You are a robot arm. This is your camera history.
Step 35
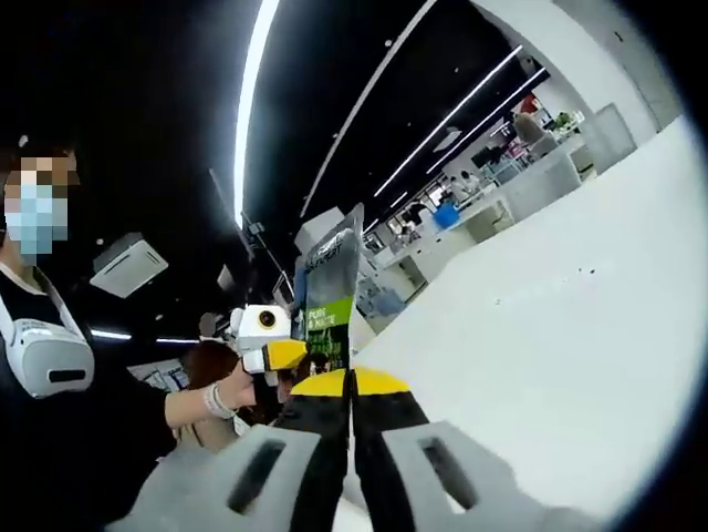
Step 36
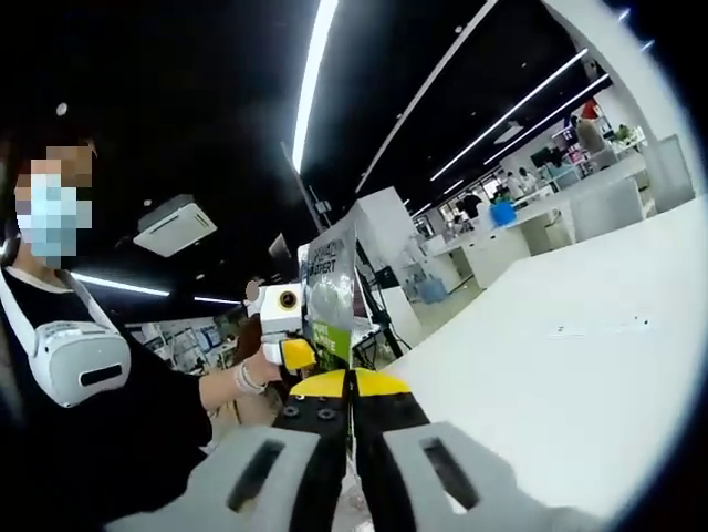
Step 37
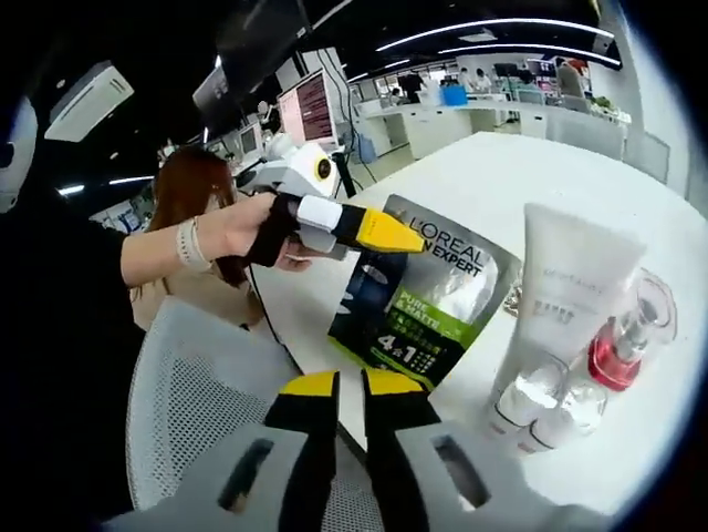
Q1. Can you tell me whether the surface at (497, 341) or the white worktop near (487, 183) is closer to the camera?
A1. The surface at (497, 341)

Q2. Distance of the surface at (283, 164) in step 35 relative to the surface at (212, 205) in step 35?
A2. 1.1 meters

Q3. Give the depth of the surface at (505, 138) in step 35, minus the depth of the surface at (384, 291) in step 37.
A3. 3.2 meters

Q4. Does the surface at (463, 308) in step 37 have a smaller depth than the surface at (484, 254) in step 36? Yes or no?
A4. Yes

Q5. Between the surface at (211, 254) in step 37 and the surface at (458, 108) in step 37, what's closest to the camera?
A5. The surface at (211, 254) in step 37

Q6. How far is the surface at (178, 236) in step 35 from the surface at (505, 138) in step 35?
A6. 5.8 meters

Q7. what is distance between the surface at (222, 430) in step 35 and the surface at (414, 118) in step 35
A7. 4.7 meters

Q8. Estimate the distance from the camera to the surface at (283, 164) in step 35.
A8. 3.0 meters

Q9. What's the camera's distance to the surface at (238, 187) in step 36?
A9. 2.6 meters

